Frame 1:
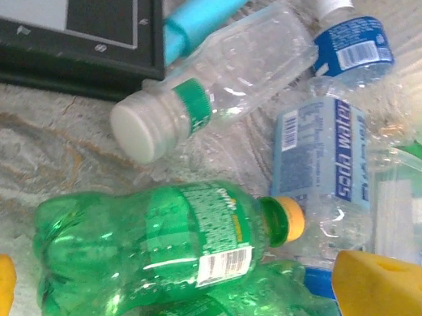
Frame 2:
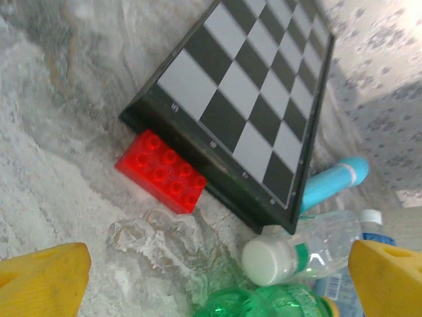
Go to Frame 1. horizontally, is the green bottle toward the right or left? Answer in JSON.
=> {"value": "left"}
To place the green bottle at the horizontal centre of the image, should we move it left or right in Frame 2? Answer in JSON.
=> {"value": "left"}
